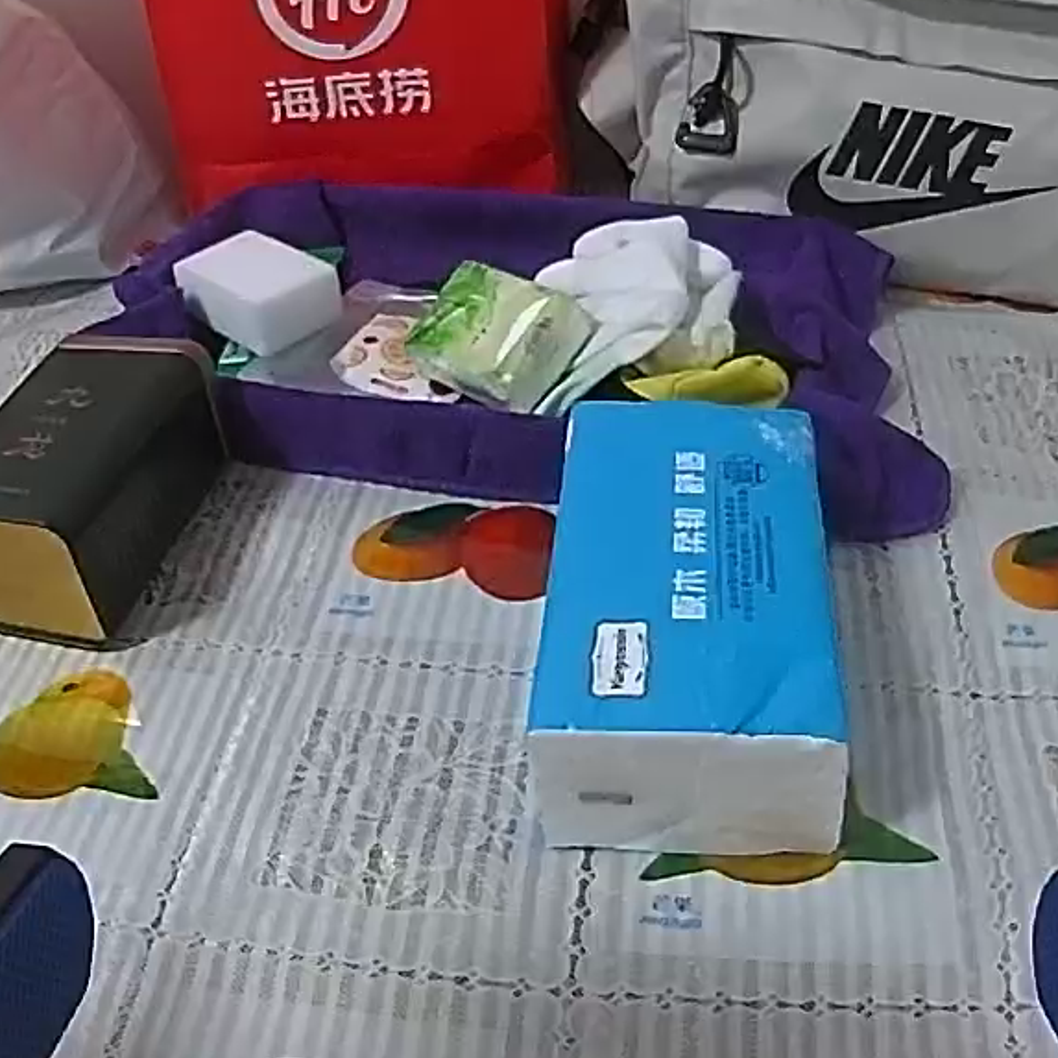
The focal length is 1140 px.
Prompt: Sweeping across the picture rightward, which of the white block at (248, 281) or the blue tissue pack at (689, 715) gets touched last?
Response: the blue tissue pack

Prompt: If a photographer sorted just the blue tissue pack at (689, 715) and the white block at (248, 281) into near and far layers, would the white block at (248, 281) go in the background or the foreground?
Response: the background

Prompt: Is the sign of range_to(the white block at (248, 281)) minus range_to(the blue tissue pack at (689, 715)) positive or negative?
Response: positive

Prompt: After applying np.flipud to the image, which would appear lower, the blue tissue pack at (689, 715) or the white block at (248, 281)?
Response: the white block

